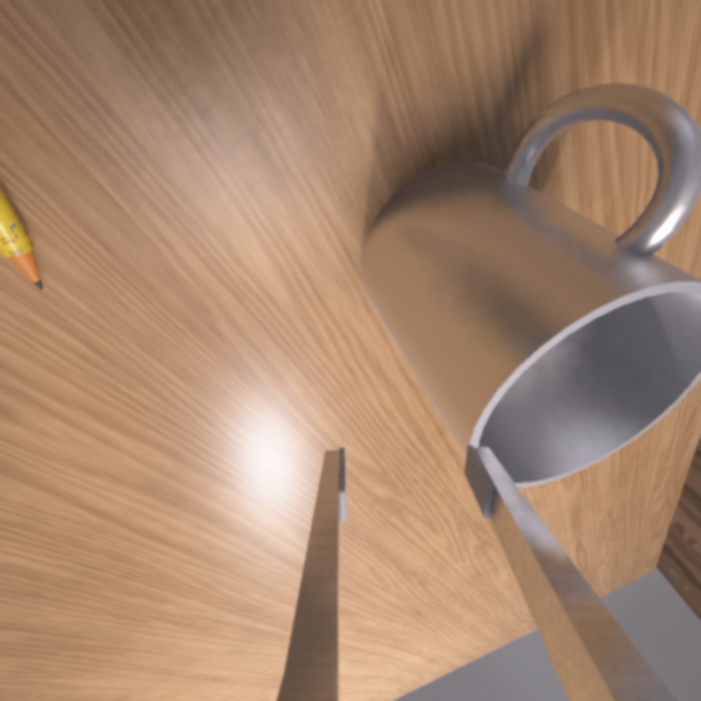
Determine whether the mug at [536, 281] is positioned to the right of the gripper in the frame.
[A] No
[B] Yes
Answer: [B]
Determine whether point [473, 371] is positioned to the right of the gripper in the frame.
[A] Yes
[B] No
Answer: [A]
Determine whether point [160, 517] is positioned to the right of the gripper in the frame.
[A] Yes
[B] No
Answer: [B]
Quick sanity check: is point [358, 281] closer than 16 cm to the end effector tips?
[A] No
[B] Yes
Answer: [B]
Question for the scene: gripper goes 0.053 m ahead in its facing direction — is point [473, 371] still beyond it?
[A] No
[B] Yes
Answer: [A]
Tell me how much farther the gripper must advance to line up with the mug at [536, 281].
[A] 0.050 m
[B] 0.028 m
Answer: [B]
